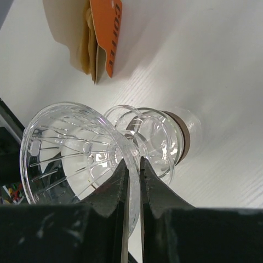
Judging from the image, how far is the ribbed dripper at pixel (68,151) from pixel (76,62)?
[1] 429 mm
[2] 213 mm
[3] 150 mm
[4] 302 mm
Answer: [2] 213 mm
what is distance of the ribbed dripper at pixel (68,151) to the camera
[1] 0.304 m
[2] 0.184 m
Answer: [2] 0.184 m
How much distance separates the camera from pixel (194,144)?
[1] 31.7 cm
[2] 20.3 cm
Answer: [1] 31.7 cm
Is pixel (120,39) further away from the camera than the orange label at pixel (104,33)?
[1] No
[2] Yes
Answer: [2] Yes
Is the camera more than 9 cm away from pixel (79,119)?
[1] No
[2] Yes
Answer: [2] Yes
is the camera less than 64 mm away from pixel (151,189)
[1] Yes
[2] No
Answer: [2] No
